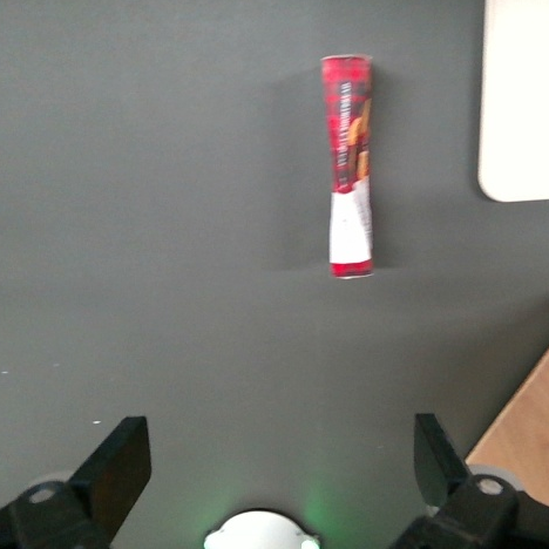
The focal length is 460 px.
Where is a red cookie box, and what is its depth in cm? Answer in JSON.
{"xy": [351, 164], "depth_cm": 43.9}
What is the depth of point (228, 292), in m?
0.596
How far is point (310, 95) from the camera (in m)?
0.503
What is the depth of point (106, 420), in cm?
68.3
